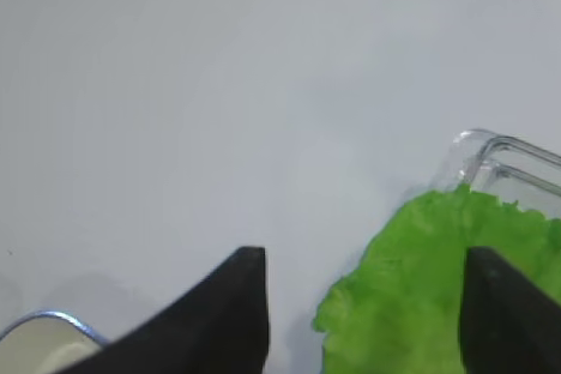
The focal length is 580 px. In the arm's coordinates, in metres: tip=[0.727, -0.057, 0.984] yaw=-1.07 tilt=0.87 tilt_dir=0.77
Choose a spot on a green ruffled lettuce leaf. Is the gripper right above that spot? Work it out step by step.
Green ruffled lettuce leaf: at (400, 355)
Going straight down, the gripper lands at: (433, 347)
Gap right in the picture ≈ -0.010 m
Gap up in the picture ≈ -0.003 m
Picture right, in the arm's axes = (cos(yaw), sin(yaw)) = (cos(-1.07), sin(-1.07)) = (0.480, -0.877)
Picture up, in the arm's axes = (-sin(yaw), cos(yaw)) = (0.877, 0.480)
Move = gap right × picture right + gap up × picture up = -0.010 × (0.480, -0.877) + (-0.003) × (0.877, 0.480) = (-0.007, 0.007) m
Goal = tip + move = (0.727, -0.057) + (-0.007, 0.007) = (0.720, -0.050) m
Distance to move = √((-0.007)² + 0.007²) = 0.010 m
Lined up (within 0.02 m)? 0.010 < 0.02, so yes
